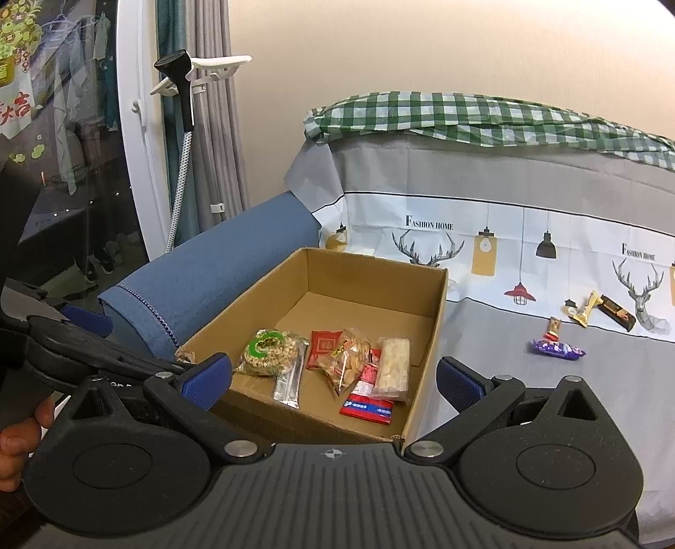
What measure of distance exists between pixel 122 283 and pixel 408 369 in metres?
0.458

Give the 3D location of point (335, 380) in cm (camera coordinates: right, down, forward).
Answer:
(0.0, 13.2, 41.0)

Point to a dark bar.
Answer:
(618, 313)

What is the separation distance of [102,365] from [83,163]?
1.609 metres

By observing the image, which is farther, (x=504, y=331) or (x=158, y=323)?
(x=504, y=331)

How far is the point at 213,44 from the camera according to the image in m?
0.851

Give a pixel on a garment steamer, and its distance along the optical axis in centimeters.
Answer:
(186, 97), 73.5 centimeters

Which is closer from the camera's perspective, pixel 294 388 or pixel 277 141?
pixel 294 388

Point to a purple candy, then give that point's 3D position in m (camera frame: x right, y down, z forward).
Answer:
(557,349), at (0.397, 0.121, 0.455)

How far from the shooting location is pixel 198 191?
95.8 centimetres

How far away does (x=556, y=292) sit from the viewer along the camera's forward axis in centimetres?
61.8

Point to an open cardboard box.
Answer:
(426, 346)

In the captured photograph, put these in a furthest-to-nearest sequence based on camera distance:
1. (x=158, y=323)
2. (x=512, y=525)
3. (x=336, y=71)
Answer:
(x=336, y=71) → (x=158, y=323) → (x=512, y=525)

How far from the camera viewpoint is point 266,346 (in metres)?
0.459

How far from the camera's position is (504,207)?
0.701 metres

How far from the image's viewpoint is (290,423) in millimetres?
292

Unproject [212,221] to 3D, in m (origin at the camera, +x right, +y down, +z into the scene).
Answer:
(-0.423, -0.209, 1.018)

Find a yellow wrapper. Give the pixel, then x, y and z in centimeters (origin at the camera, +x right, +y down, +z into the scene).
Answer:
[589,308], at (54.9, 5.8, 52.0)

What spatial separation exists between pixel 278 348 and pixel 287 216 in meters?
0.383

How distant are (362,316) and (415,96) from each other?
612 mm

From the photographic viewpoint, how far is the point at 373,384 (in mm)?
416

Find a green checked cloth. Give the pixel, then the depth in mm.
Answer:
(485, 118), 657 mm

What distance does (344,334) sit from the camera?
18.58 inches
